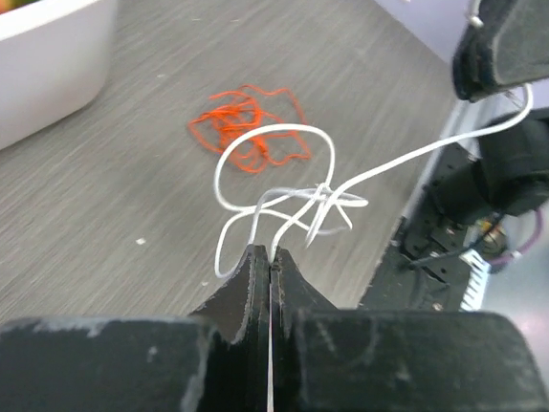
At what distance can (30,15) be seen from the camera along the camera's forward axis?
187 mm

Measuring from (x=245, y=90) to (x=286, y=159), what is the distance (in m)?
0.090

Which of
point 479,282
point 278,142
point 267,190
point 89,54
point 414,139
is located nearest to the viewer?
point 89,54

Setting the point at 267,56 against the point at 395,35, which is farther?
the point at 395,35

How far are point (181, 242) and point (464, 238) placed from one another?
0.323 metres

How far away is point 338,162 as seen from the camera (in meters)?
0.416

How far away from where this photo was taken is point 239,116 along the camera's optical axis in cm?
38.8

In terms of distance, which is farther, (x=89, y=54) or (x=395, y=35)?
(x=395, y=35)

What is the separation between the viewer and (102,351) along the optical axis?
0.032 meters

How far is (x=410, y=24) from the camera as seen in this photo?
0.600 m

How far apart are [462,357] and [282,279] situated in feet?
0.246

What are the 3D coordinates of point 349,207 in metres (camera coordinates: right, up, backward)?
(0.079, -0.002, -0.397)

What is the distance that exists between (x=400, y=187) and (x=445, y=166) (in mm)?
82

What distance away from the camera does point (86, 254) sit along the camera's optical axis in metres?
0.282

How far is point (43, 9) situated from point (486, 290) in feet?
1.551

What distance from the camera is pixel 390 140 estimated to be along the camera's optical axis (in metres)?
0.464

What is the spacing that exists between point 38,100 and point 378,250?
323mm

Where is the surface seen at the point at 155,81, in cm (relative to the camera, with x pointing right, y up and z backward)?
(-11.6, 12.1, -36.7)

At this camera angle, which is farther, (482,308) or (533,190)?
(482,308)

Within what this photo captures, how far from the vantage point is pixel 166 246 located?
0.308 meters

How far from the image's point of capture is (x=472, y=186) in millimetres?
391

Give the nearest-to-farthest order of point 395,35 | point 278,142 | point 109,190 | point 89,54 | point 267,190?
1. point 89,54
2. point 109,190
3. point 267,190
4. point 278,142
5. point 395,35

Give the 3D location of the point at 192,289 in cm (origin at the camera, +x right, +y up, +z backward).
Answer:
(-6.6, -6.7, -30.2)
